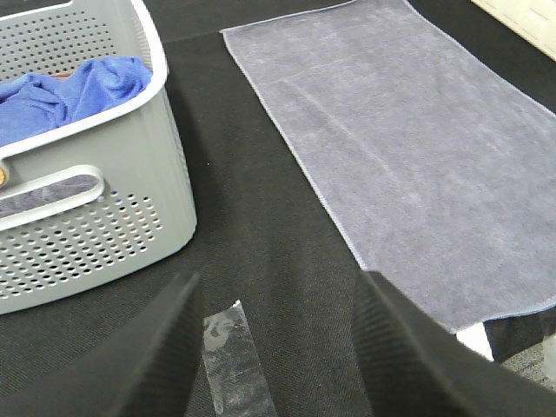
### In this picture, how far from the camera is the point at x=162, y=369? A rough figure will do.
8 centimeters.

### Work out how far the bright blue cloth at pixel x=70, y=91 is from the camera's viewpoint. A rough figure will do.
48 centimeters.

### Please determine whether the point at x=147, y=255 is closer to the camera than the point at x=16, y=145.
No.

